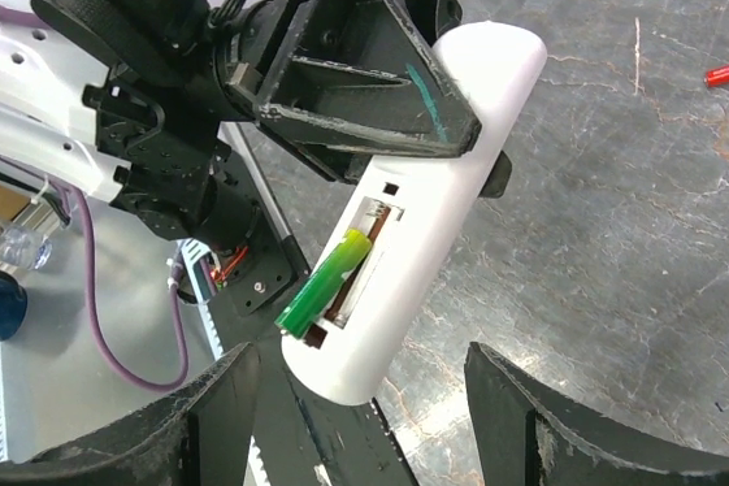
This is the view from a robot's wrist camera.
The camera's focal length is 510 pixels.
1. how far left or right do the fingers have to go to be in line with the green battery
11 mm to the left.
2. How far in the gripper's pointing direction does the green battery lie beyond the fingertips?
~31 mm.
